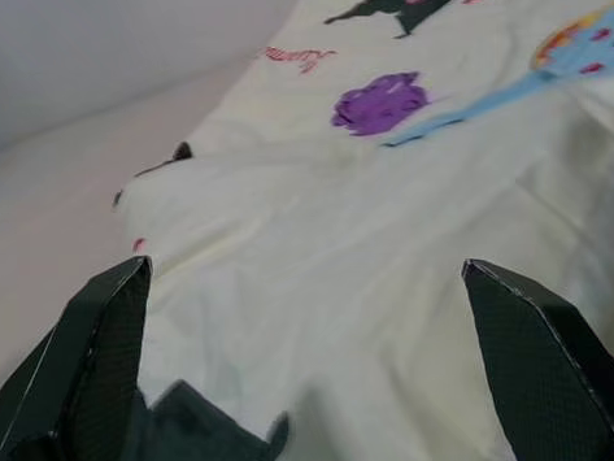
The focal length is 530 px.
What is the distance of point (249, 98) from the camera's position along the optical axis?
66.1 cm

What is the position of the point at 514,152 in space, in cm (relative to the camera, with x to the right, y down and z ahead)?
(7.4, -2.8, 19.3)

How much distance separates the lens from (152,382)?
220 millimetres

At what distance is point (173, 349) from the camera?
0.755ft

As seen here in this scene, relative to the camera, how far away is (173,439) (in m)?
0.18

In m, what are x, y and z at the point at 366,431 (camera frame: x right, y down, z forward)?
(0.015, 0.051, 0.137)

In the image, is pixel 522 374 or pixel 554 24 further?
pixel 554 24

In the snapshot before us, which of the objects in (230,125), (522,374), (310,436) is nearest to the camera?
(522,374)

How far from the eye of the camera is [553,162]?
187 millimetres

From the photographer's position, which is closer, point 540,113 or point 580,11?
point 540,113

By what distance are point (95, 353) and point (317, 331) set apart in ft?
0.35

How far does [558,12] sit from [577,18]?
0.03 meters

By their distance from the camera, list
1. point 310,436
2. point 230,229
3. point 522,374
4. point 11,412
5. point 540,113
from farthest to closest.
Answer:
point 230,229 > point 540,113 > point 310,436 > point 522,374 > point 11,412

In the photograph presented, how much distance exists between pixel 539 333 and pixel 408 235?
0.316ft

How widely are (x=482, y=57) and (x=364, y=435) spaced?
16.57 inches

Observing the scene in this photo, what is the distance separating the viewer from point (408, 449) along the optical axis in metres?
0.13

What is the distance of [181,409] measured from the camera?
7.60 inches

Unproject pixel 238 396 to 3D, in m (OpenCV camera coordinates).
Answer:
(-0.023, 0.055, 0.178)

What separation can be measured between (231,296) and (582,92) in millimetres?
170

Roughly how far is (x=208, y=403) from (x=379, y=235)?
0.279 ft

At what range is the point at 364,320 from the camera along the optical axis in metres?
0.17

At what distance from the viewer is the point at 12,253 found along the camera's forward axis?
0.76m

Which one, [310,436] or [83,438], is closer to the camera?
[83,438]
